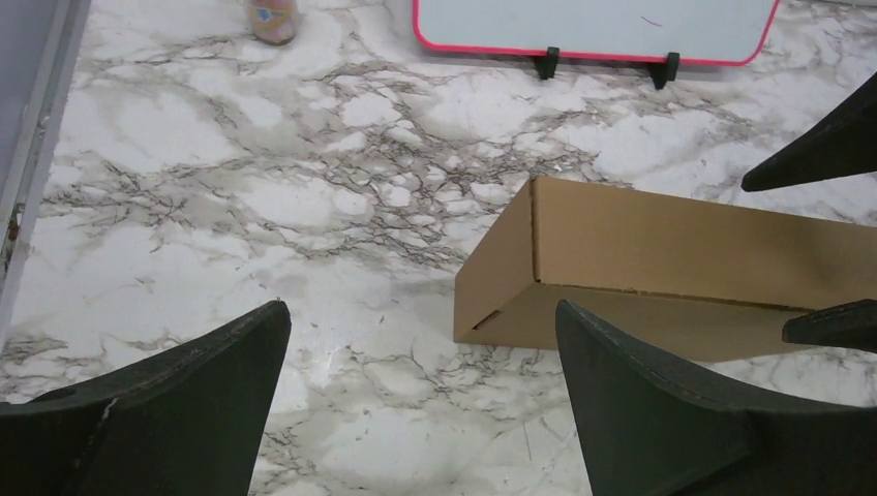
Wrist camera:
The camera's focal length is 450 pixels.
Prompt: how far do I still have to push forward to be even with the box @ x=673, y=249
Use centimetres. Number only.
Response: 7

Prompt: Sideways move to line up with the box @ x=673, y=249, please. Use centimetres.
Response: 13 right

